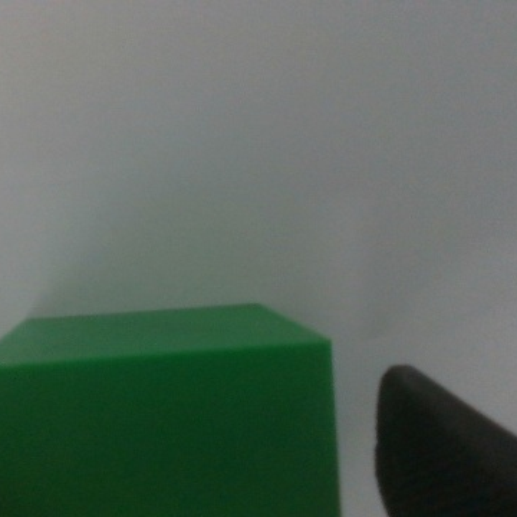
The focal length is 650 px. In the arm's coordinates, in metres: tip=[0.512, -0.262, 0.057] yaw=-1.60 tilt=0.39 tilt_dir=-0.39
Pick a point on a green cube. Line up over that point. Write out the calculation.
Green cube: pixel (150, 417)
Where the gripper would land: (200, 428)
Error right in the picture ≈ -0.011 m
Error up in the picture ≈ 0.009 m
Picture right, in the arm's axes = (cos(yaw), sin(yaw)) = (cos(-1.60), sin(-1.60)) = (-0.029, -1.000)
Picture up, in the arm's axes = (-sin(yaw), cos(yaw)) = (1.000, -0.029)
Move = error right × picture right + error up × picture up = -0.011 × (-0.029, -1.000) + 0.009 × (1.000, -0.029) = (0.009, 0.011) m
Target = tip + move = (0.512, -0.262) + (0.009, 0.011) = (0.521, -0.251) m
Distance to move = √(0.009² + 0.011²) = 0.014 m
Lined up before moving (within 0.02 m)? 0.014 < 0.02, so yes
